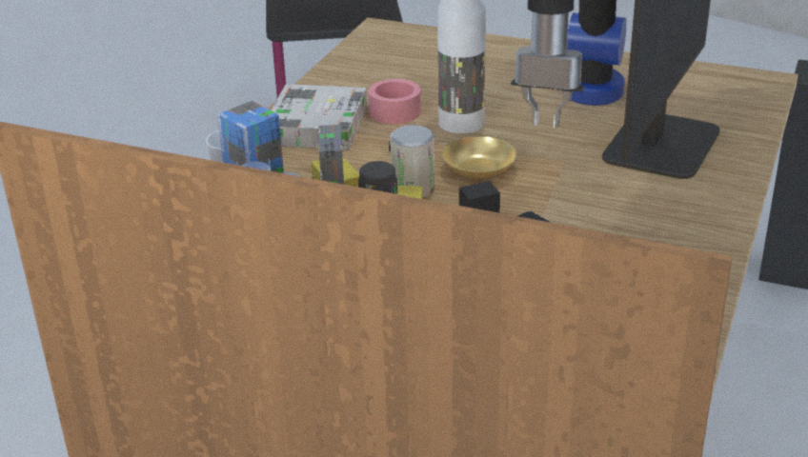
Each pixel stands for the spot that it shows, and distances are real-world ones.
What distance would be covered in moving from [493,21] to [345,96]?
2779 millimetres

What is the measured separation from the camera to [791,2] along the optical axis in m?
4.658

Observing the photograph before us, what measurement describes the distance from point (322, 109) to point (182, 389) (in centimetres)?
70.2

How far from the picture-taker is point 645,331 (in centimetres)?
133.8

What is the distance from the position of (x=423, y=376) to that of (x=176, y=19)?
3.806 m

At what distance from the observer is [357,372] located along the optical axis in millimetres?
1547

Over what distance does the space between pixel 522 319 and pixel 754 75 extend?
1.215m

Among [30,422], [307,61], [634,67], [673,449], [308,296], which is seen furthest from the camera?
[307,61]

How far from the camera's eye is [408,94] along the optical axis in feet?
7.503

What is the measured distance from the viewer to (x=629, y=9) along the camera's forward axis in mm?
4989

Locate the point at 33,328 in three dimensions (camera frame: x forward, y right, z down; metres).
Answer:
(3.143, -1.002, 0.272)

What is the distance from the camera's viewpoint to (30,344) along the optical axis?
3.086 meters

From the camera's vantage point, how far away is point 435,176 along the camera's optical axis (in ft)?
6.747

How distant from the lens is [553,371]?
1420 mm

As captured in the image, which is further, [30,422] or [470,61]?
[30,422]

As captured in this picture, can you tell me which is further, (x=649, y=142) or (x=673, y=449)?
(x=649, y=142)

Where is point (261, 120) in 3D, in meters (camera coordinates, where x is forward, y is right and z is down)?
(1.841, -0.226, -0.171)

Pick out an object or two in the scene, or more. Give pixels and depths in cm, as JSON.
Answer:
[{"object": "bowl", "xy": [478, 156], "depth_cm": 210.4}, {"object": "box", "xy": [316, 110], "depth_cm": 219.4}]
